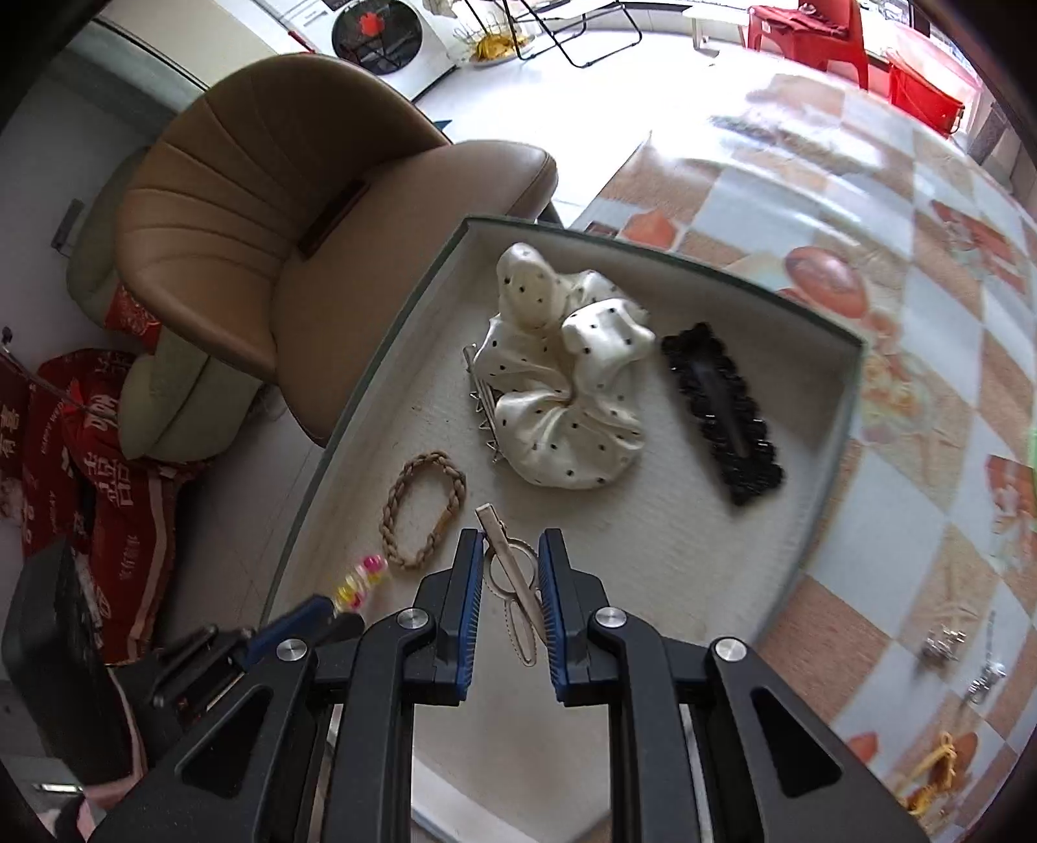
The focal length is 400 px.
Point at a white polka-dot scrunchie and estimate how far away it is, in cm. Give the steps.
Position in the image: (564, 395)
Edge pixels: (473, 357), (634, 377)
Span in the image = sqrt((634 - 473)^2 + (377 - 357)^2) = 162 px
True span ≈ 7.3 cm
Depth = focal length * true span / span in the image = 400 * 7.3 / 162 = 18.0 cm
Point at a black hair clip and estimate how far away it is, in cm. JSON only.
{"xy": [720, 415], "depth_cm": 14.8}
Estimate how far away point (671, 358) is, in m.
0.161
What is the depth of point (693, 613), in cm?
14.2
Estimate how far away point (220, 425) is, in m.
1.068
